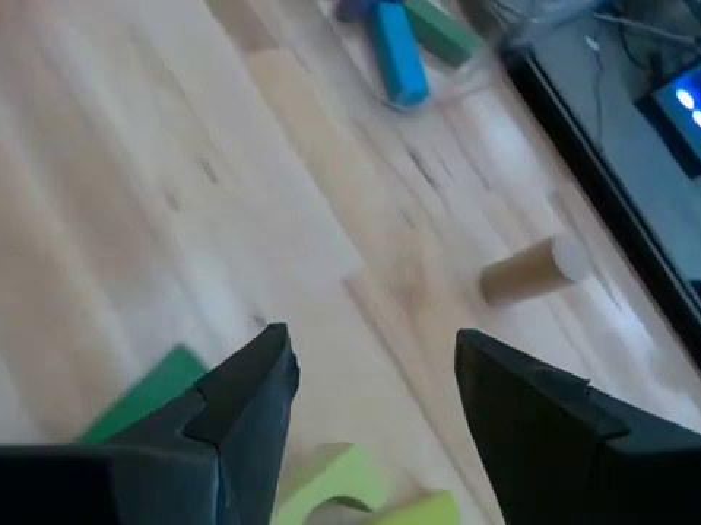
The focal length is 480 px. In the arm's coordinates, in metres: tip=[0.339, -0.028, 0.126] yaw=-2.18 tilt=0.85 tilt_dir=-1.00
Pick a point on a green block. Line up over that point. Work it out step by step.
Green block: pixel (447, 38)
Going straight down, the gripper lands at: (245, 408)
Gap right in the picture ≈ 0.122 m
Gap up in the picture ≈ 0.267 m
Picture right, in the arm's axes = (cos(yaw), sin(yaw)) = (cos(-2.18), sin(-2.18)) = (-0.572, -0.820)
Picture up, in the arm's axes = (-sin(yaw), cos(yaw)) = (0.820, -0.572)
Move = gap right × picture right + gap up × picture up = 0.122 × (-0.572, -0.820) + 0.267 × (0.820, -0.572) = (0.149, -0.253) m
New position = tip + move = (0.339, -0.028) + (0.149, -0.253) = (0.488, -0.281) m
Length of the move = √(0.149² + (-0.253)²) = 0.294 m
Lined up to begin with (within 0.02 m)? 0.294 ≥ 0.02, so no
